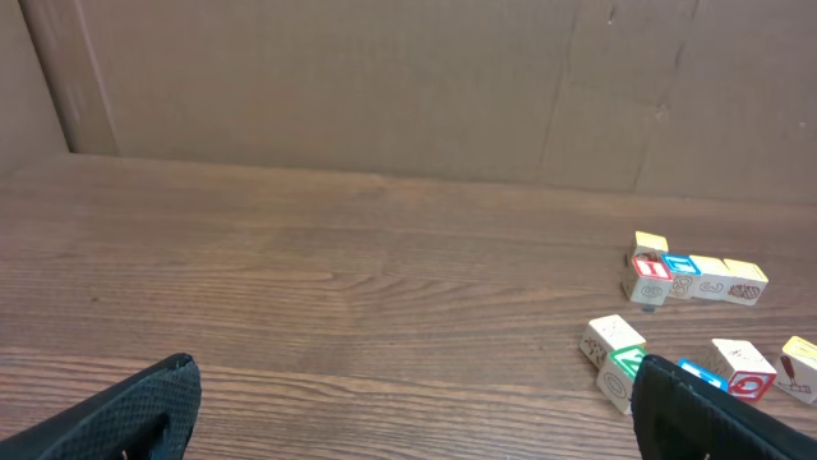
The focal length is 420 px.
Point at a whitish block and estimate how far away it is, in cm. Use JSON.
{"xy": [610, 334], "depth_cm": 31.0}
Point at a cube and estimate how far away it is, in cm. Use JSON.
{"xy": [735, 362], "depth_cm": 29.2}
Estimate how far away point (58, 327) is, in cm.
32.1
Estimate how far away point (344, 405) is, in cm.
27.7
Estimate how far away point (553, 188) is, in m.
0.61
